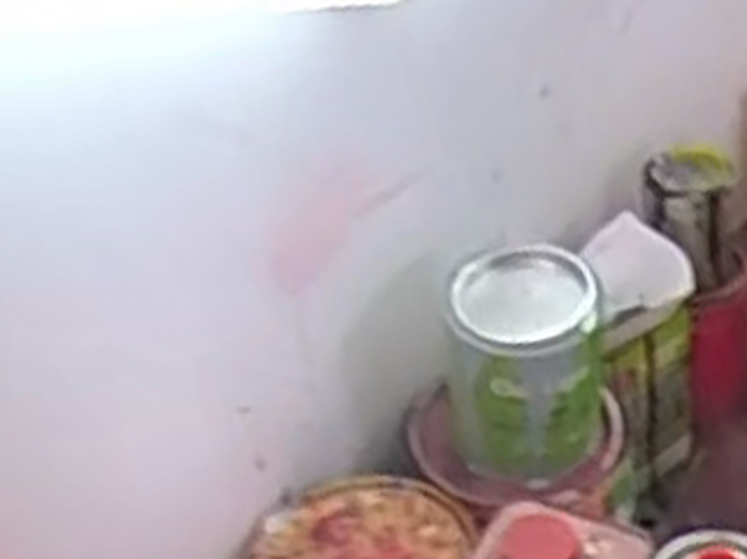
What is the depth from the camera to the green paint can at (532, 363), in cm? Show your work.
Opposite edges: (523, 244), (529, 483)
Actual size across the view: about 16.4 cm
Size in the image = sqrt((529 - 523)^2 + (483 - 244)^2) = 239 px
Focal length: about 1650 px
Depth = focal length * actual size / size in the image = 1650 * 16.4 / 239 = 113.2 cm
